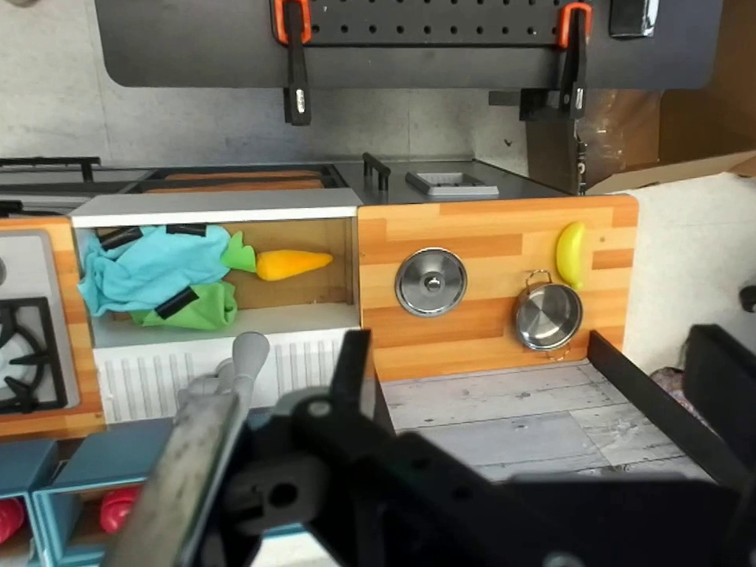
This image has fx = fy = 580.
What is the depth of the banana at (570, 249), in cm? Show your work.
True size ~ 8.7 cm
Edge pixels: (569, 283), (571, 223)
Size in pixels = sqrt((571 - 569)**2 + (283 - 223)**2) = 60 px
Depth = focal length * true size / size in pixels = 580 * 8.7 / 60 = 84.1 cm
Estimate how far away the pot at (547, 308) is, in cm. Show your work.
True size ~ 10.6 cm
Edge pixels: (523, 344), (565, 285)
Size in pixels = sqrt((565 - 523)**2 + (344 - 285)**2) = 72 px
Depth = focal length * true size / size in pixels = 580 * 10.6 / 72 = 85.4 cm
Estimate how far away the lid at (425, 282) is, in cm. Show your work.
True size ~ 9.7 cm
Edge pixels: (395, 282), (466, 282)
Size in pixels = 466 - 395 = 71 px
Depth = focal length * true size / size in pixels = 580 * 9.7 / 71 = 79.2 cm
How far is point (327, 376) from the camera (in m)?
0.80
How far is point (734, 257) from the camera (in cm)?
162.9
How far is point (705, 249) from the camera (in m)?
1.60
